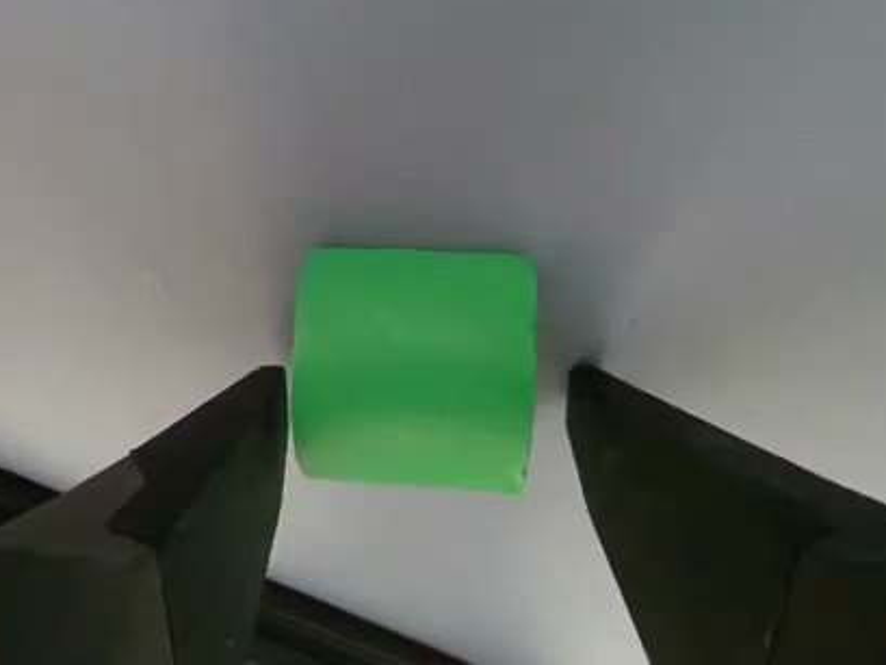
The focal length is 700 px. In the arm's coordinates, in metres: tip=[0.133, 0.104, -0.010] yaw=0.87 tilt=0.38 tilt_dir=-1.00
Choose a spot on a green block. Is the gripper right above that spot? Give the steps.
Green block: pixel (414, 367)
Where the gripper would land: (434, 403)
Error right in the image ≈ -0.003 m
Error up in the image ≈ 0.019 m
Image right, in the arm's axes = (cos(yaw), sin(yaw)) = (cos(0.87), sin(0.87)) = (0.645, 0.764)
Image up, in the arm's axes = (-sin(yaw), cos(yaw)) = (-0.764, 0.645)
Move = error right × image right + error up × image up = -0.003 × (0.645, 0.764) + 0.019 × (-0.764, 0.645) = (-0.016, 0.010) m
New position = tip + move = (0.133, 0.104) + (-0.016, 0.010) = (0.117, 0.114) m
Length of the move = √((-0.016)² + 0.010²) = 0.019 m
Lined up (within 0.02 m)? 0.019 < 0.02, so yes
